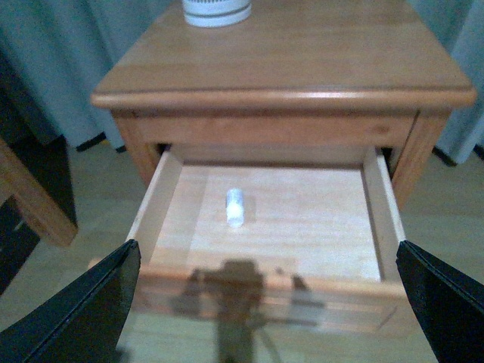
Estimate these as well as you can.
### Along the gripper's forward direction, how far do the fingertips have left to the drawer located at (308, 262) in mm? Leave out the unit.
252

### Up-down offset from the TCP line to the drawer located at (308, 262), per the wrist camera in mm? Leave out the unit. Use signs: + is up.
-252

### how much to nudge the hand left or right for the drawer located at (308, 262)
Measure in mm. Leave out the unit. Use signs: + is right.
+89

